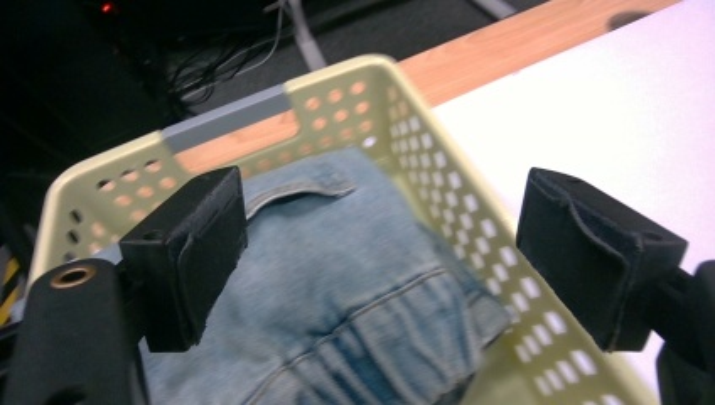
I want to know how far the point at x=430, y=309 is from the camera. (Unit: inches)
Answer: 6.2
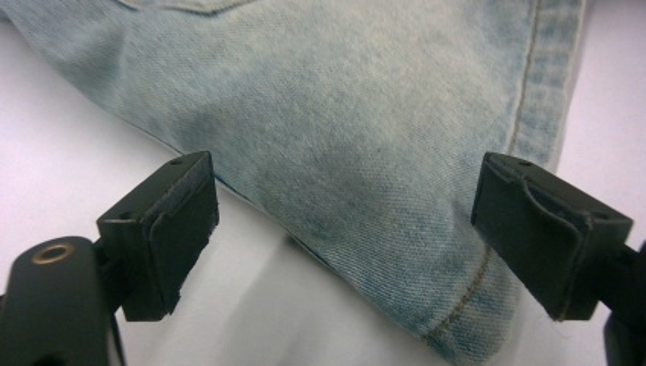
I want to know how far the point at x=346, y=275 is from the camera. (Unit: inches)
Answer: 4.2
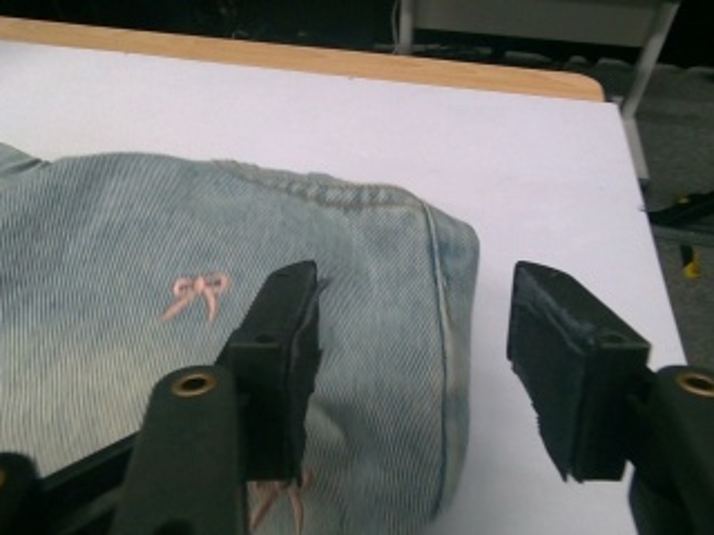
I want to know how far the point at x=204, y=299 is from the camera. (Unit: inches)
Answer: 7.3
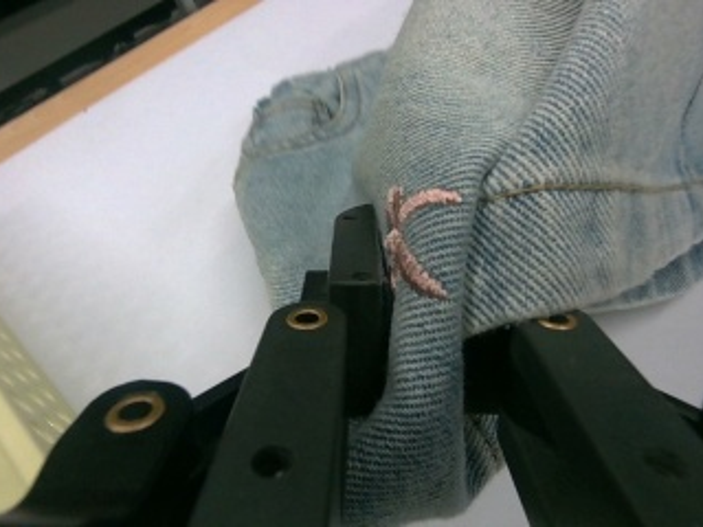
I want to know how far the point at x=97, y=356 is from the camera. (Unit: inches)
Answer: 8.6
